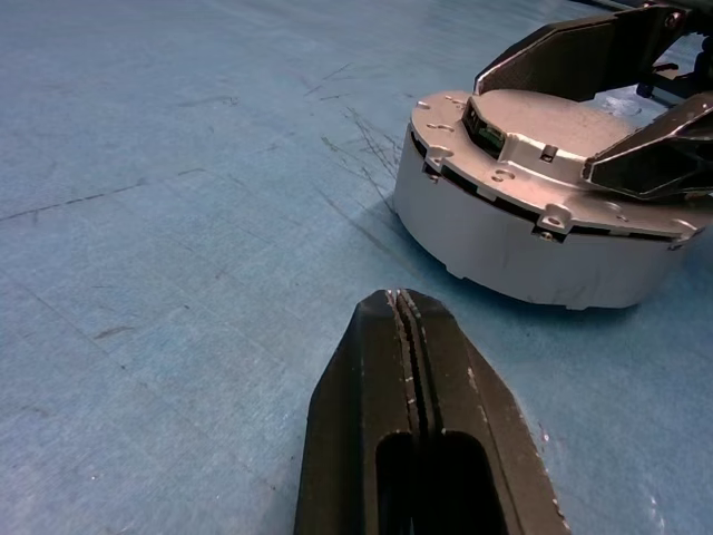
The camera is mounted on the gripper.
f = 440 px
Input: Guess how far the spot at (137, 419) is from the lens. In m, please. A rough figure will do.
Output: 0.09 meters
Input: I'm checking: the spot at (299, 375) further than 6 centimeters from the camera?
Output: yep
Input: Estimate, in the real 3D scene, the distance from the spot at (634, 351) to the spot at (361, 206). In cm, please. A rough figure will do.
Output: 10 centimeters
